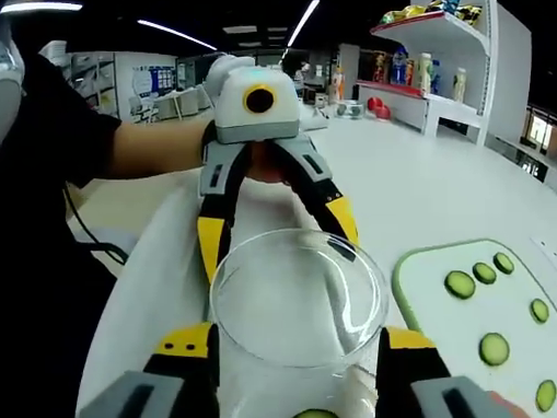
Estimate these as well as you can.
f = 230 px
### Checking: how far is the spot at x=148, y=77 from my camera right now? Answer in a sentence.
The camera is 5.06 m from the spot at x=148, y=77.

### In this image, which is closer: the spot at x=107, y=198 or the spot at x=113, y=91? Answer in a sentence.
The spot at x=107, y=198 is nearer.

### which is nearer, the spot at x=380, y=194 or the spot at x=160, y=61
Tell me briefly.
Looks like the spot at x=380, y=194.

### what depth is the spot at x=292, y=380 at
Tell me briefly.
Looks like 0.11 m.

### From the spot at x=190, y=215, how far is the spot at x=148, y=77? Tell me briefly.
About 7.13 m.

### Find the depth of the spot at x=190, y=215. Answer in a sentence.
Its depth is about 0.28 m.

